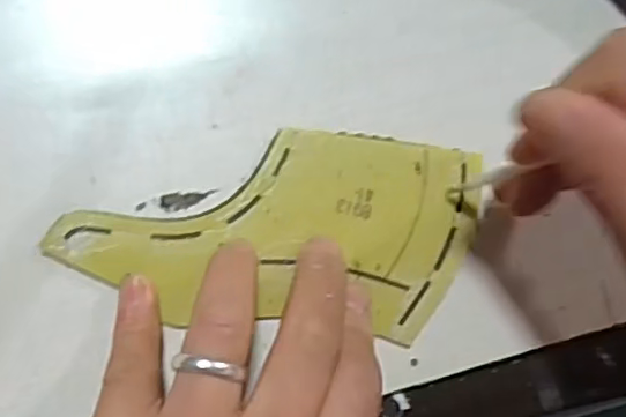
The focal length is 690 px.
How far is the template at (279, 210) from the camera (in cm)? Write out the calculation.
Edge pixels: (50, 227), (464, 258)
Physical size ≈ 14.8 cm
Size in the image = sqrt((464 - 50)^2 + (258 - 227)^2) = 415 px
Distance = focal length * physical size / size in the image = 690 * 14.8 / 415 = 24.6 cm
